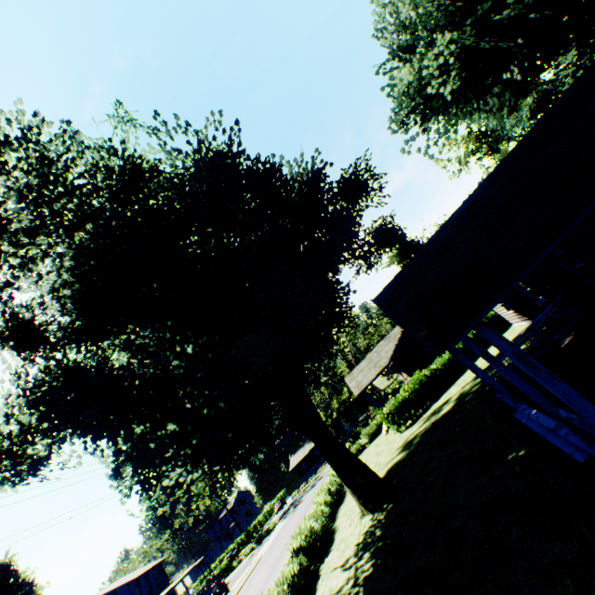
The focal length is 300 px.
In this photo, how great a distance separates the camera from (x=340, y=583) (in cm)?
1095

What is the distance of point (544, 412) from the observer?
8641 mm

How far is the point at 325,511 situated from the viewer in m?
20.2

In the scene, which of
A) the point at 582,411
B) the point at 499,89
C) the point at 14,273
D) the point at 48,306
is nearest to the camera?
the point at 582,411

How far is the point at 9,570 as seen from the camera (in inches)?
1789

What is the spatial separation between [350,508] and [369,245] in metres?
17.6

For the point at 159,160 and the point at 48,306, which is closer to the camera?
the point at 48,306

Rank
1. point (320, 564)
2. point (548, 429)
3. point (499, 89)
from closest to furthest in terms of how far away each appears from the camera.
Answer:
1. point (548, 429)
2. point (320, 564)
3. point (499, 89)

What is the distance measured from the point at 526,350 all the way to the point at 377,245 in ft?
38.4

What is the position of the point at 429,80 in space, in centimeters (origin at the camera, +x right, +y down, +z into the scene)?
(693, -1136, 1557)

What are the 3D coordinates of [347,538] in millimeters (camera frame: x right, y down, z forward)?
(2394, 11613, 14320)

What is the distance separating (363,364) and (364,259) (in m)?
14.2

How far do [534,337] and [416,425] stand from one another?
10153 mm

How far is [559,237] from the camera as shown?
13.2 feet

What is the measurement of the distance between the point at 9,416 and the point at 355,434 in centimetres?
4446

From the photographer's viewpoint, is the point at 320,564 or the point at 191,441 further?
the point at 320,564

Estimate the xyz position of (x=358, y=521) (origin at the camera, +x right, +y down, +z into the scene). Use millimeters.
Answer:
(3086, 11332, 15078)

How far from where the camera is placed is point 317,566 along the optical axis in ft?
48.0

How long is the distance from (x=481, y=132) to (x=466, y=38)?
33562 mm

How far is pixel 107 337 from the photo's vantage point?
34.3 ft

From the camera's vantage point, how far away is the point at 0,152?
10805 millimetres

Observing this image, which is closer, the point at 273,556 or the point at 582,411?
the point at 582,411

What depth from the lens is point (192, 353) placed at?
419 inches
